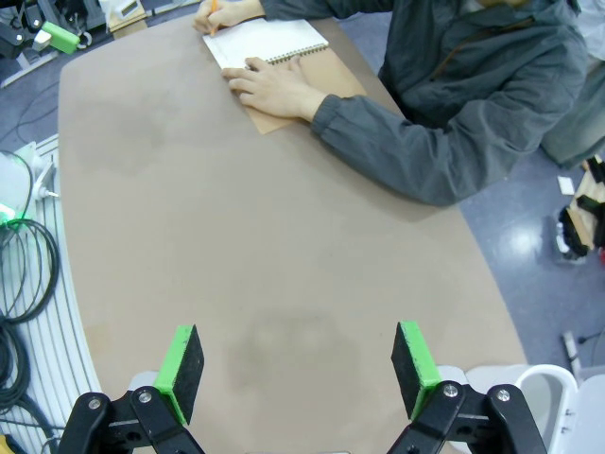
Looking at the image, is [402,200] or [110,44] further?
[110,44]

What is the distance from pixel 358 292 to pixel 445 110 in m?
0.37

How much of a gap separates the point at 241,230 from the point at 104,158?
0.27 meters

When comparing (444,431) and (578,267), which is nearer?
(444,431)

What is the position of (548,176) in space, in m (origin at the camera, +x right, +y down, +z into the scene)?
(1.452, -0.349, 1.635)

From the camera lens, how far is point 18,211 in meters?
0.57

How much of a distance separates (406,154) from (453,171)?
68 mm

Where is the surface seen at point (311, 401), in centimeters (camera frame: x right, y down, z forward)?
(1.2, 21.1, 40.3)

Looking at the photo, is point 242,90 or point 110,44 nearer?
point 242,90

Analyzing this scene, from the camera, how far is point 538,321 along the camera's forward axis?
1357 mm

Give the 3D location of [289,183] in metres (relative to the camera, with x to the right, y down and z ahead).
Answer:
(-0.018, -0.075, 0.497)

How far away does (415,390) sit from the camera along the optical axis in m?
0.10

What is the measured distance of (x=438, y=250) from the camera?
481mm

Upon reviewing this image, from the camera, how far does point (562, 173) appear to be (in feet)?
5.44

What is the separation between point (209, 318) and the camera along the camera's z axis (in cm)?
42.8

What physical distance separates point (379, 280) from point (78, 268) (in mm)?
438

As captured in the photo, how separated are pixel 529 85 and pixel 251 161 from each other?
0.43 meters

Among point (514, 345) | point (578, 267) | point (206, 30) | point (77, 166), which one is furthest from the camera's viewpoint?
point (578, 267)

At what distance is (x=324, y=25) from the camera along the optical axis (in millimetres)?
624

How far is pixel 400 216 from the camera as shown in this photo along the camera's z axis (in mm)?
494

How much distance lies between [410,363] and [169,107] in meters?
0.56

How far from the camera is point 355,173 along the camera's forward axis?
51.1 cm

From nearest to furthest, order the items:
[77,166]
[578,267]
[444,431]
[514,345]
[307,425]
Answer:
1. [444,431]
2. [307,425]
3. [514,345]
4. [77,166]
5. [578,267]
